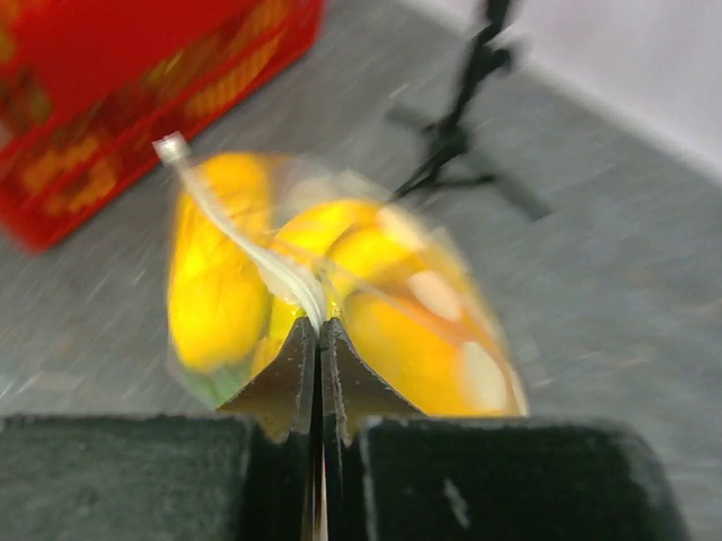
Question: Would you say the spot at pixel (414, 186) is behind the spot at pixel (417, 437), depth-wise, from the camera's view?
Answer: Yes

Question: Depth of the spot at pixel (58, 81) from the viewer (m)? Leave out the unit.
Answer: 0.291

Question: Measure the spot at pixel (163, 454) to the spot at pixel (414, 186), straight line. Answer in m. Leave out the unit.
Answer: 0.433

